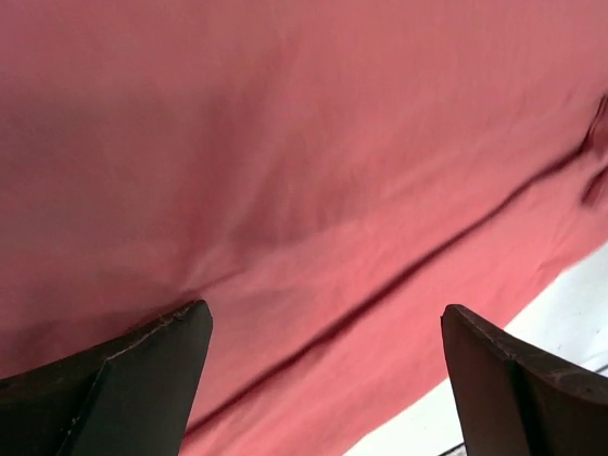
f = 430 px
Input: how far are the fingertips from the cloth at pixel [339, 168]?
a: 22 centimetres b: 13 centimetres c: 8 centimetres d: 5 centimetres
Output: d
